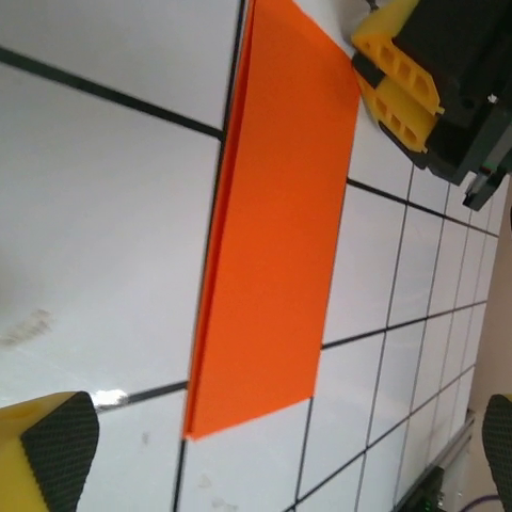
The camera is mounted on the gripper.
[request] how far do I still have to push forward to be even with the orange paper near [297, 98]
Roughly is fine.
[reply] 6 inches
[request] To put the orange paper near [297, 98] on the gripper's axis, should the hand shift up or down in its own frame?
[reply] up
